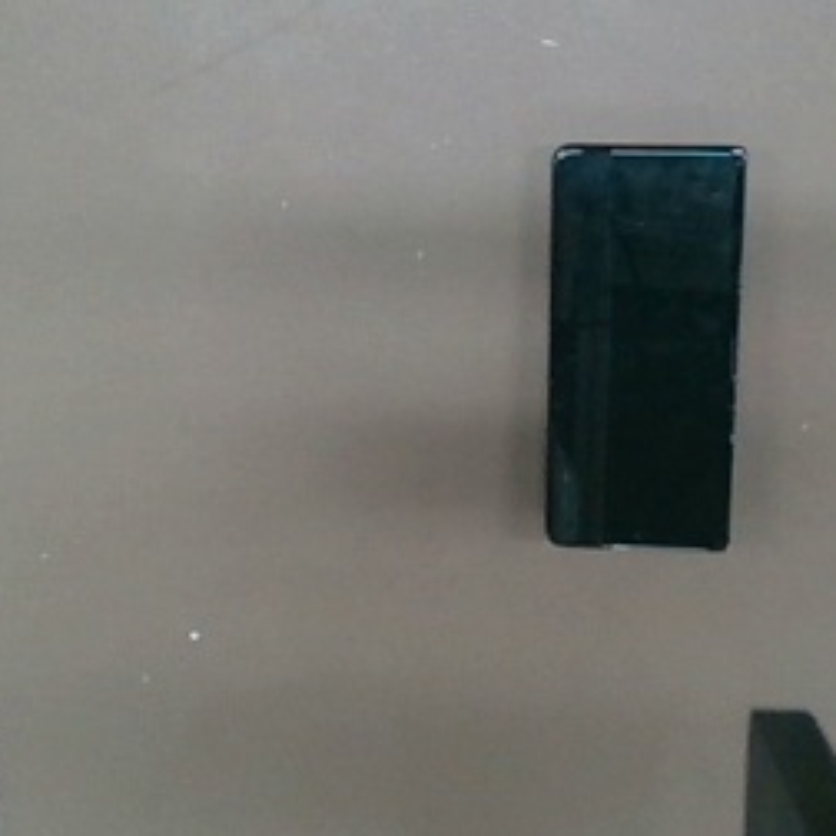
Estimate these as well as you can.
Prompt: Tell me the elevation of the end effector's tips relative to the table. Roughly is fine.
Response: 13 inches.

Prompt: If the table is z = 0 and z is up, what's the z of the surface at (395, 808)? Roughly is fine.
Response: 0 inches.

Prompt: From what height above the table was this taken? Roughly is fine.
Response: 19 inches.

